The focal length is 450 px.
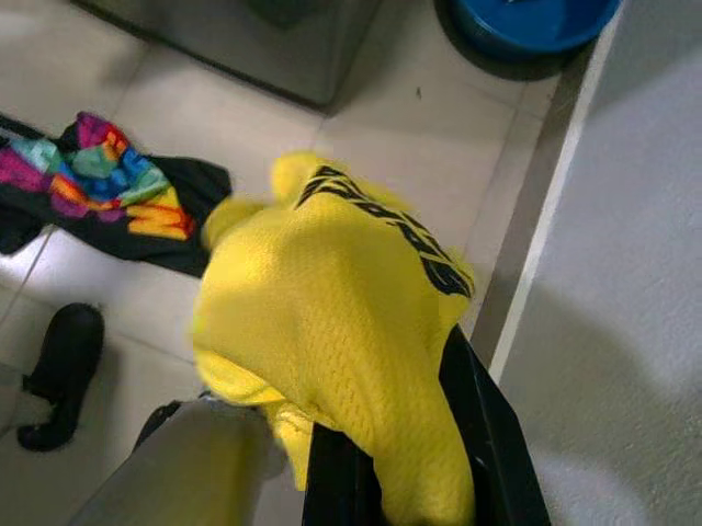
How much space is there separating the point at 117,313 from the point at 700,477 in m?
0.65

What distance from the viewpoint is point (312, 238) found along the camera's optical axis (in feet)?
0.25

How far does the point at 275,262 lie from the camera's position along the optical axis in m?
0.08

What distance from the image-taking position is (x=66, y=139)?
0.62 m

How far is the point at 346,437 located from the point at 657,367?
38.8 cm

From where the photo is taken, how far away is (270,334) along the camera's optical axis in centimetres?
7.4

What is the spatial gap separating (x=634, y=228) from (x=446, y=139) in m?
0.33

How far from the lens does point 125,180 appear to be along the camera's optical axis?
0.62 m

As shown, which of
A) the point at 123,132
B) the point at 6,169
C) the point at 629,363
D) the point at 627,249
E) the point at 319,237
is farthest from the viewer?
the point at 123,132

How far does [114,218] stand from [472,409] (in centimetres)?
64.9

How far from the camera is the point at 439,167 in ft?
2.27

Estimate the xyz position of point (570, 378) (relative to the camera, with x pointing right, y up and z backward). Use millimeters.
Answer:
(226, -126, -452)

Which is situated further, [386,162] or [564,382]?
[386,162]

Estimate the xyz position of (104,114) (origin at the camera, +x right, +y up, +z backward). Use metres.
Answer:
(-0.358, 0.206, -0.641)

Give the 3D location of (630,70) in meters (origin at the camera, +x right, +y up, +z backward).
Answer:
(0.354, 0.236, -0.559)

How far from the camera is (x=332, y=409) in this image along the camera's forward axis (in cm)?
6.3

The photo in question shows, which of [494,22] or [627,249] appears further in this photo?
[494,22]

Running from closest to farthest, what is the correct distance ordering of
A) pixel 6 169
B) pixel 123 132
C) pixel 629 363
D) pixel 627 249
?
pixel 629 363 → pixel 627 249 → pixel 6 169 → pixel 123 132

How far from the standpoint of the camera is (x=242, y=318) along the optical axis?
8.0cm

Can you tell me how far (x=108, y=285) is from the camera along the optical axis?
62.1 cm

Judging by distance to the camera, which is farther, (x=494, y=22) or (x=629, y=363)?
(x=494, y=22)

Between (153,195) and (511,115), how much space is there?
56.6 cm

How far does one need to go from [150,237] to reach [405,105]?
1.409ft
